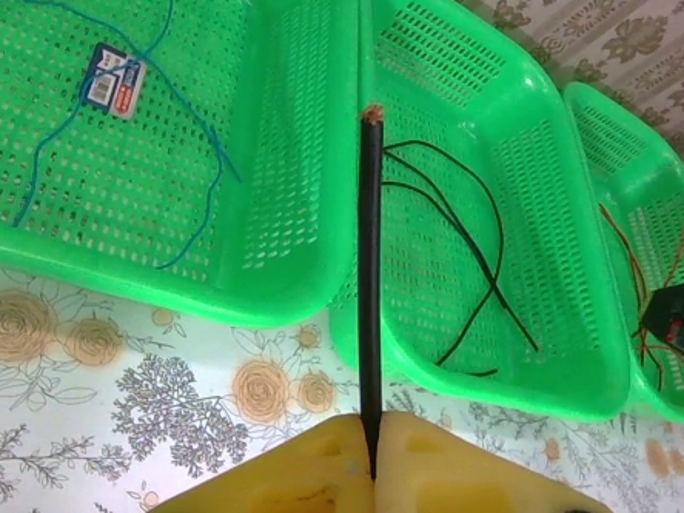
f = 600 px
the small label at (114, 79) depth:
0.406 m
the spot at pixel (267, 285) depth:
0.354 m
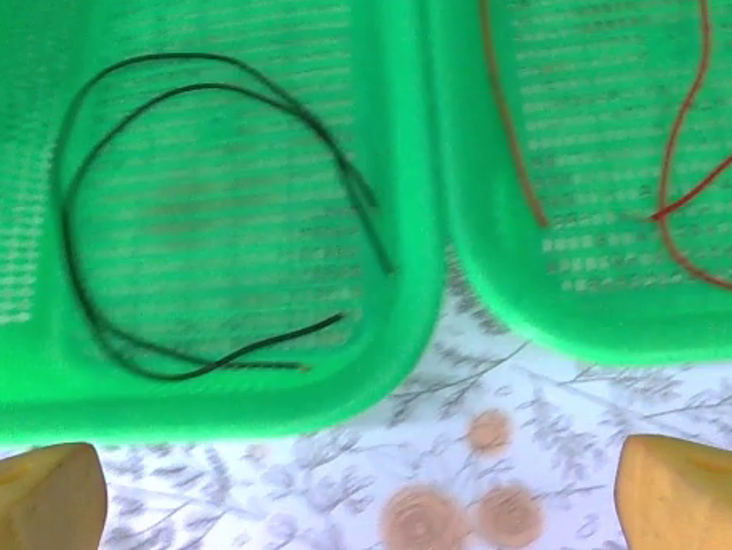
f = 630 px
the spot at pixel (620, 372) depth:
0.308 m
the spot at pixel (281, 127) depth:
0.371 m
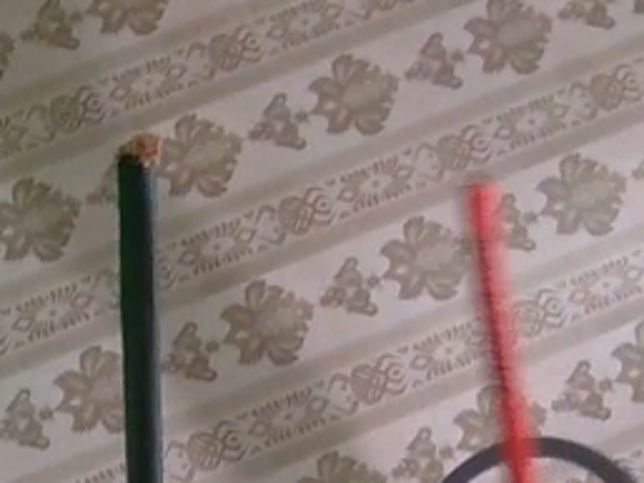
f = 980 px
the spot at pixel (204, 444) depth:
0.721 m
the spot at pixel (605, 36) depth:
0.851 m
